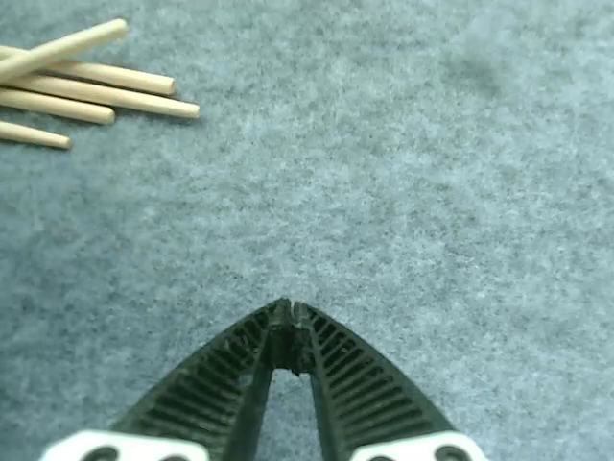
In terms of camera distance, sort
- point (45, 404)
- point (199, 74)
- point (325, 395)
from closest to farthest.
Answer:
point (325, 395), point (45, 404), point (199, 74)

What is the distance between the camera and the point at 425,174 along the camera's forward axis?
0.153 meters

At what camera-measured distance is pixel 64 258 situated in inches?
5.46

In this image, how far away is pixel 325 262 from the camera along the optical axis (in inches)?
5.68

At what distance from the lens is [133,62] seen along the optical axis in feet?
0.505

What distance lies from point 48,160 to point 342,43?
11.0cm

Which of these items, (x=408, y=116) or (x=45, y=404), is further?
(x=408, y=116)

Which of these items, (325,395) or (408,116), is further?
(408,116)

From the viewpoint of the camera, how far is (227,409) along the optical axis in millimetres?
85

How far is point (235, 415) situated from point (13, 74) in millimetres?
138

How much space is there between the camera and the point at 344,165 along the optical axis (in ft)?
0.496

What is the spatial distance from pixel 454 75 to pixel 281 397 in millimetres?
129

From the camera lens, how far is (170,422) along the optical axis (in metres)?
0.082

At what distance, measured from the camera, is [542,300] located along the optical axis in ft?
0.479

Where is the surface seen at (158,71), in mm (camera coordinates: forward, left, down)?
(154, 57, -56)

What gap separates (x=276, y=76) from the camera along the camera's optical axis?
15.6 centimetres

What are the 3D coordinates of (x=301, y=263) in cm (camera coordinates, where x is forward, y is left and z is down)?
(14.4, 0.6, 1.1)

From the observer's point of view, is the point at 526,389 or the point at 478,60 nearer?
the point at 526,389

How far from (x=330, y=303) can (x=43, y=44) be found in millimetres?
136

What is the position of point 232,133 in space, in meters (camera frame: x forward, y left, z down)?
(0.151, 0.030, -0.034)

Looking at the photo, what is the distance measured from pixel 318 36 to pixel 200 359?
4.80 inches

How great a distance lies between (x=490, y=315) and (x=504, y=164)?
0.054m

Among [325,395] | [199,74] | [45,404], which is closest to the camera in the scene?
[325,395]
